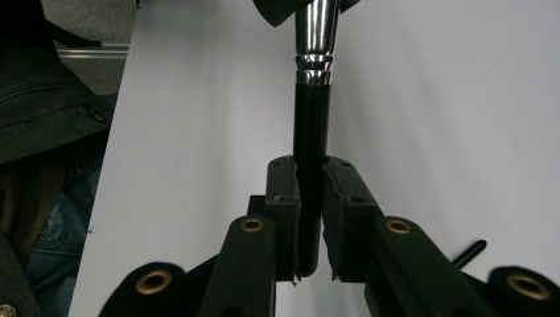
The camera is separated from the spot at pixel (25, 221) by twenty-three centimetres.
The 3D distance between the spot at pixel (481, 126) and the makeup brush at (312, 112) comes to twenty-one centimetres.
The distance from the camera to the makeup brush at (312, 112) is nine centimetres.
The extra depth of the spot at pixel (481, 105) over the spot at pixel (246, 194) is six centimetres.
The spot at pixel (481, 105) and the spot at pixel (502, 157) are five centimetres apart.
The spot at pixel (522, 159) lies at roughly twenty-one centimetres from the camera.
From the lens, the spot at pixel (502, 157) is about twenty-one centimetres away.
